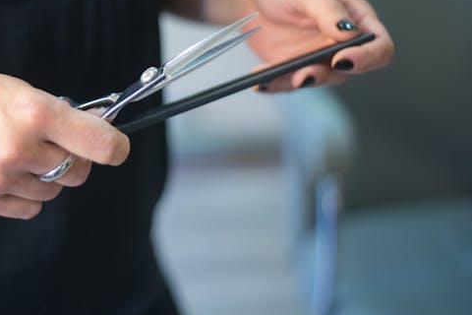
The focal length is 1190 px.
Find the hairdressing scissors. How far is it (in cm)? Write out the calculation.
Position in the image: (159, 78)
Endpoints: (39, 176), (256, 13)
Size in the image = √((256 − 39)² + (176 − 13)²) = 271 px
Physical size ≈ 14.8 cm
Distance = focal length × physical size ÷ size in the image = 1190 × 14.8 ÷ 271 = 65.0 cm
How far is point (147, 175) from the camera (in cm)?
79.1
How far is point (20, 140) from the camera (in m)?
0.59
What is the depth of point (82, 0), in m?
0.73
